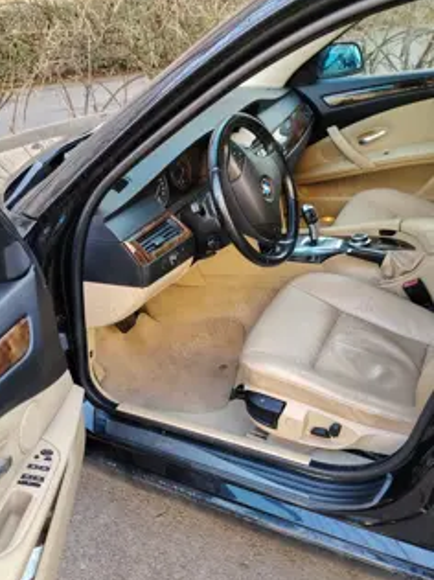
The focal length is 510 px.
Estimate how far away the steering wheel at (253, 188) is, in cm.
129.1
